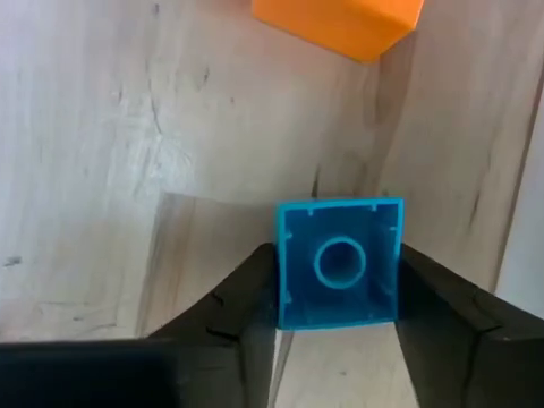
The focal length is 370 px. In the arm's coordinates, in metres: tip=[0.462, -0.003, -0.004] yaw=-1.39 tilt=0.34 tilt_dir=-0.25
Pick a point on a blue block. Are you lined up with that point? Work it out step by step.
Blue block: at (339, 263)
Going straight down, the gripper lands at: (341, 265)
Error right in the image ~ -0.003 m
Error up in the image ~ 0.002 m
Image right, in the arm's axes = (cos(yaw), sin(yaw)) = (cos(-1.39), sin(-1.39)) = (0.180, -0.984)
Image up, in the arm's axes = (-sin(yaw), cos(yaw)) = (0.984, 0.180)
Move = error right * image right + error up * image up = -0.003 * (0.180, -0.984) + 0.002 * (0.984, 0.180) = (0.001, 0.003) m
New position = tip + move = (0.462, -0.003) + (0.001, 0.003) = (0.463, 0.000) m
Length of the move = sqrt(0.001**2 + 0.003**2) = 0.003 m
Lined up (within 0.02 m)? 0.003 < 0.02, so yes
